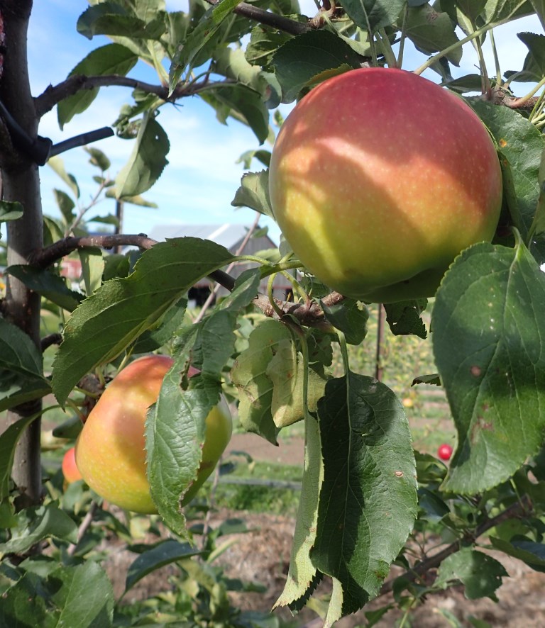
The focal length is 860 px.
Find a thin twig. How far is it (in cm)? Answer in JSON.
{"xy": [218, 276], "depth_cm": 38.7}
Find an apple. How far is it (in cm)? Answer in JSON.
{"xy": [384, 182], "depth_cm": 30.9}
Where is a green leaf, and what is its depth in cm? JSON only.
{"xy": [364, 487], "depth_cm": 32.7}
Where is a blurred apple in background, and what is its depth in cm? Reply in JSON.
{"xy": [127, 437], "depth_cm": 40.8}
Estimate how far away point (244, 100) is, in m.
0.581
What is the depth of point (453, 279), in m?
0.281
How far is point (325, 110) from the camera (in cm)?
32.1
